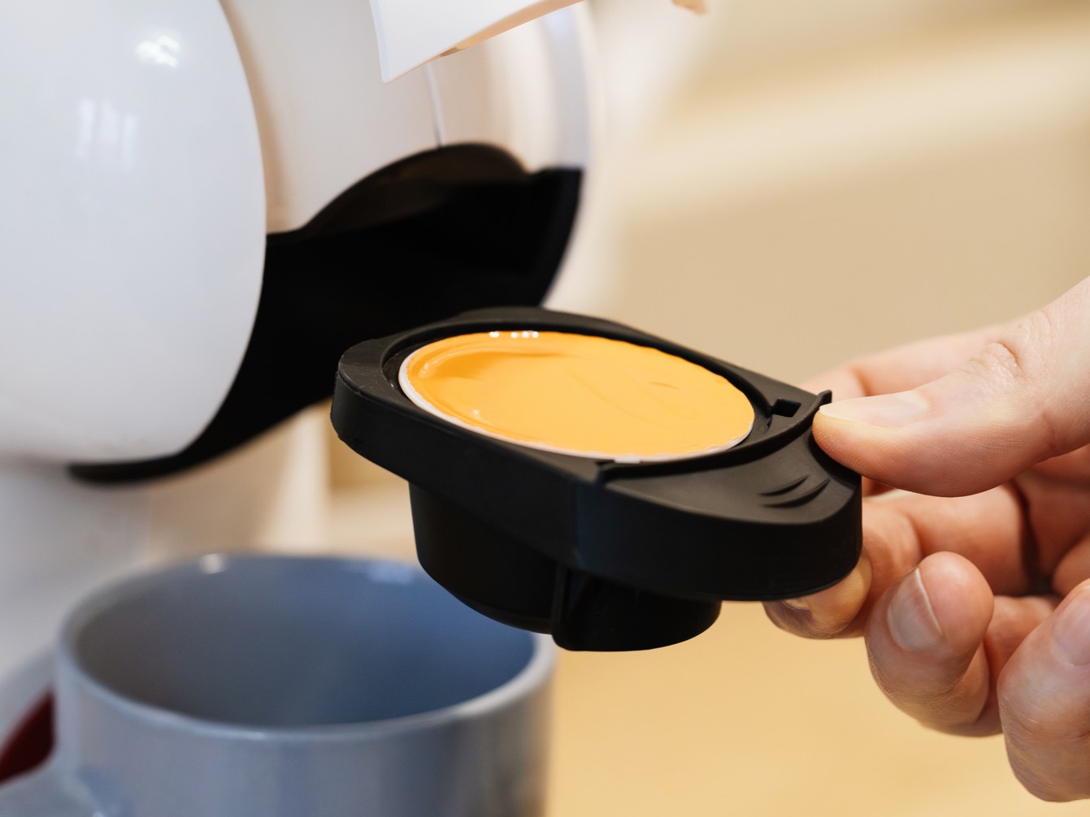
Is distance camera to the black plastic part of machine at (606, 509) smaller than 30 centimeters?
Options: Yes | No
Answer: Yes
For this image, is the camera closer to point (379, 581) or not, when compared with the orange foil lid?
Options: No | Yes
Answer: No
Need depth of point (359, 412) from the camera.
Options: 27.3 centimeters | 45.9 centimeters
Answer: 27.3 centimeters
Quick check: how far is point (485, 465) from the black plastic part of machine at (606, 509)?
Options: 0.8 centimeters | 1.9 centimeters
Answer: 1.9 centimeters
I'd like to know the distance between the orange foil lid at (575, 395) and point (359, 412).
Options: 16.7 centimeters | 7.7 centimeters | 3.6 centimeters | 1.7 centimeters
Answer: 3.6 centimeters
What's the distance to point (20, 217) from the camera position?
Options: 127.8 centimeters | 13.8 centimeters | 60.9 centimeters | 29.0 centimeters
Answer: 29.0 centimeters
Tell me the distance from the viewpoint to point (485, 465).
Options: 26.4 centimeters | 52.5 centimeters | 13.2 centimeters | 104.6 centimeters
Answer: 26.4 centimeters
